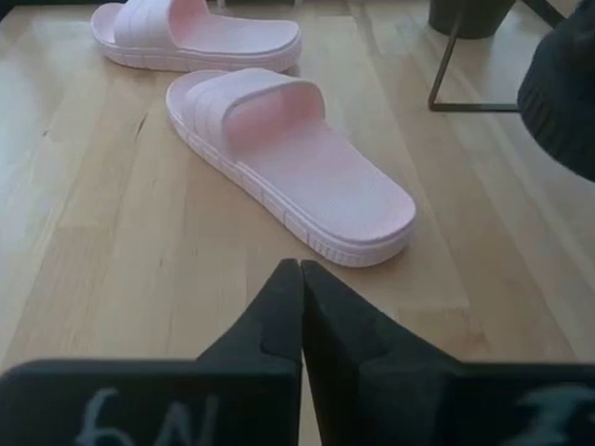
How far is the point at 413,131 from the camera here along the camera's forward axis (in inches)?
14.70

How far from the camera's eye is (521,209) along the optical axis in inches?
12.50

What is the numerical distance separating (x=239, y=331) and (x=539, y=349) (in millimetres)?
237

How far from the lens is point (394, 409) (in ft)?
0.167

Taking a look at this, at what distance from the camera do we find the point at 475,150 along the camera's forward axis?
0.361m

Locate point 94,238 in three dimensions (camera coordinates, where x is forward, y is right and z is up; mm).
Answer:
(270, -143, -11)

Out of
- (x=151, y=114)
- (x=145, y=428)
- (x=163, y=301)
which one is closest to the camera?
(x=145, y=428)

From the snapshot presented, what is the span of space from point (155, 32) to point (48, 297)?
0.285 metres

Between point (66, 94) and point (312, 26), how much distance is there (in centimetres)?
30.5

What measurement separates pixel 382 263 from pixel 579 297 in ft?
0.400

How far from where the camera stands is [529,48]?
1.612 ft

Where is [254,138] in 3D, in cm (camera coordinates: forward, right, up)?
(29.9, -3.3, 6.3)

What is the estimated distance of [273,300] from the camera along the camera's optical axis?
0.079 meters

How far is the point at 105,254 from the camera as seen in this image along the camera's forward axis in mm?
262

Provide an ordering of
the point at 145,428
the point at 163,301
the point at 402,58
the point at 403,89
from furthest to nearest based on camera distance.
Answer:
the point at 402,58 > the point at 403,89 > the point at 163,301 > the point at 145,428

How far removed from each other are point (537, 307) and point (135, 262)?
25.7 centimetres

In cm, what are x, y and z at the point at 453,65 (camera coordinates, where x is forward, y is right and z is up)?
(45.9, 16.9, 17.4)

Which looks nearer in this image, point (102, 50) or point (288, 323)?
point (288, 323)

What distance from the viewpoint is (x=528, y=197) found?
32.7 cm

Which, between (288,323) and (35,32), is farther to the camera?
(35,32)

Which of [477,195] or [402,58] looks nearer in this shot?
[477,195]

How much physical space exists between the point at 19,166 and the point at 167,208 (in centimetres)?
14.3

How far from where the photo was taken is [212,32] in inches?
16.53
